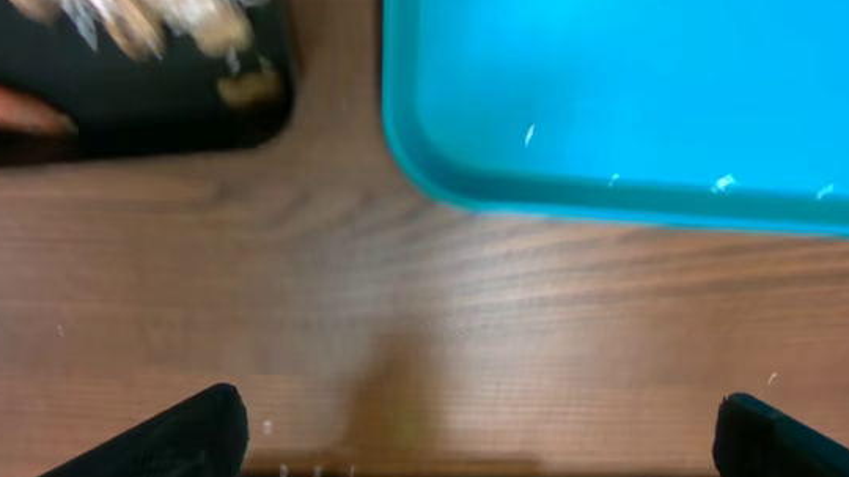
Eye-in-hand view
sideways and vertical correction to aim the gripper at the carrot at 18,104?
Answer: 19.5 cm left / 2.6 cm up
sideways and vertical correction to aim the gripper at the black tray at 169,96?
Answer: 13.9 cm left / 2.7 cm up
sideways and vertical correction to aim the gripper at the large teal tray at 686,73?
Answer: 9.5 cm right / 3.4 cm up
